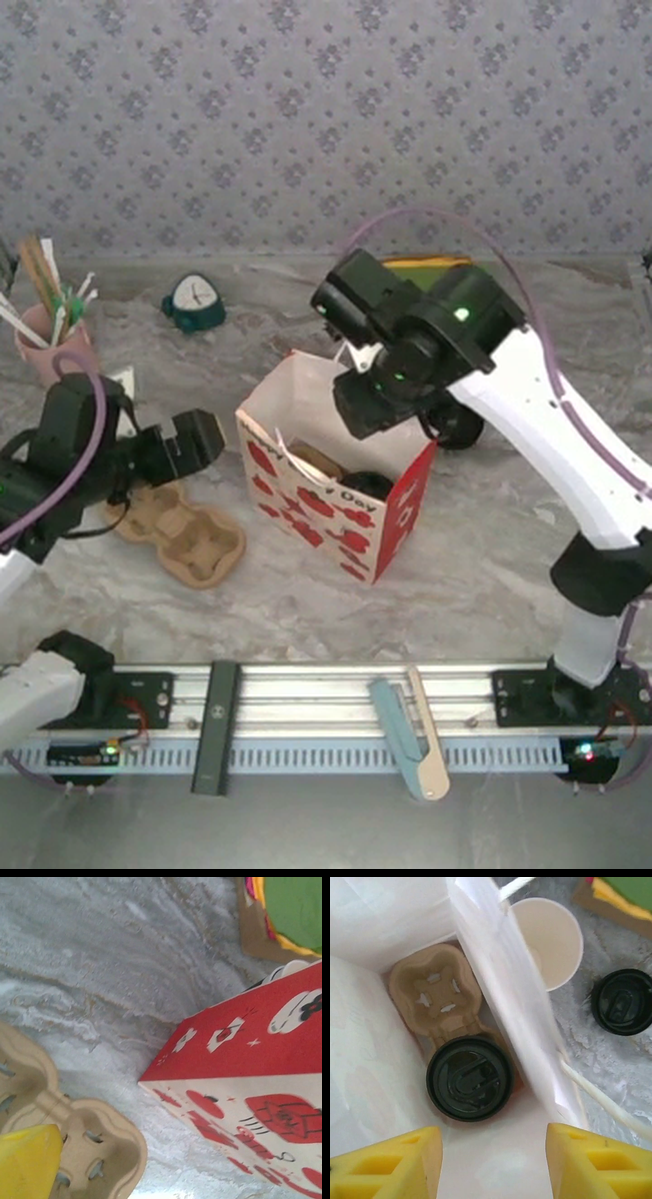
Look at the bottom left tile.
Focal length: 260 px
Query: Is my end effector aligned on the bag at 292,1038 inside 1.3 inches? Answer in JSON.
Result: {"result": false}
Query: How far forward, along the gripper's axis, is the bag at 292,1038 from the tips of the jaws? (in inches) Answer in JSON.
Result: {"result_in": 2.8}
